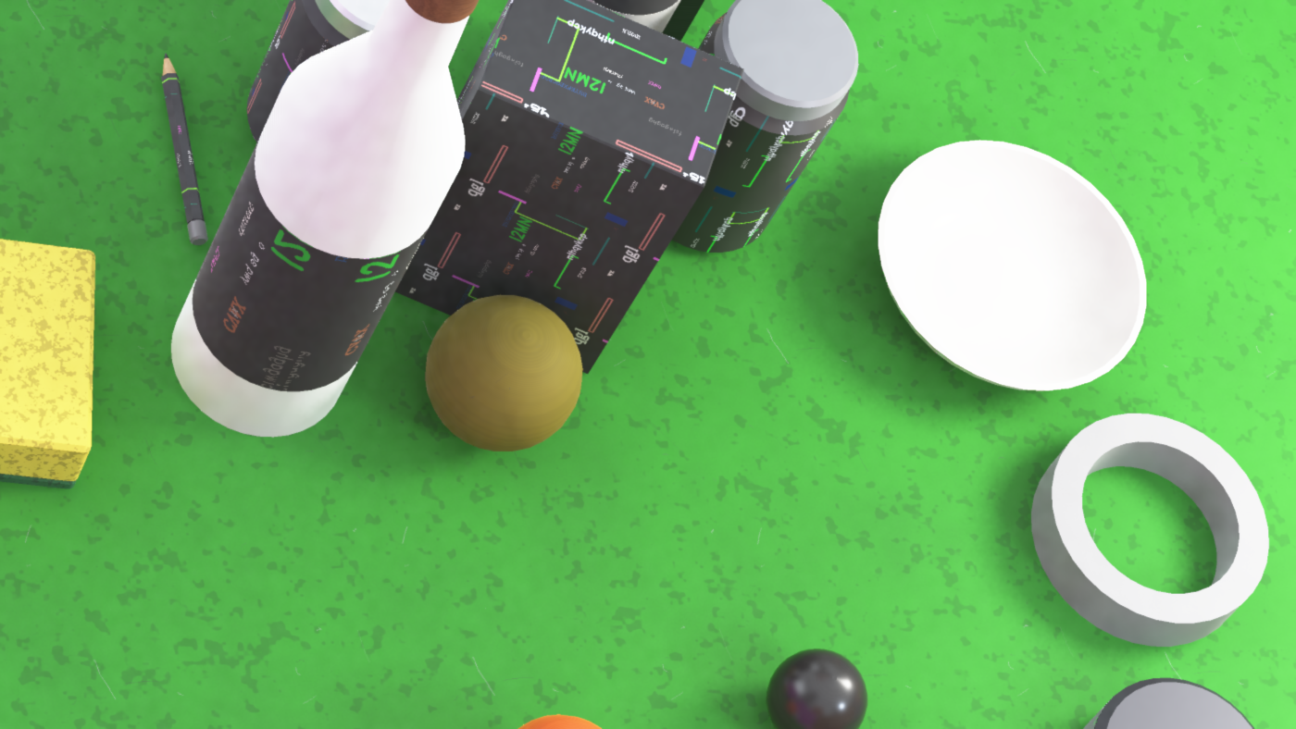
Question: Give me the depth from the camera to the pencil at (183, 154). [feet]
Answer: 6.2

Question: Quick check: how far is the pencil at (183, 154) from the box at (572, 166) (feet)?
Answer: 0.6

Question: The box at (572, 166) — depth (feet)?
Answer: 5.9

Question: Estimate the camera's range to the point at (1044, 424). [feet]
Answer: 6.5

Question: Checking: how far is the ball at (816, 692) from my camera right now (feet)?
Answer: 6.0

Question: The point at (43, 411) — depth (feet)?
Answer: 5.8

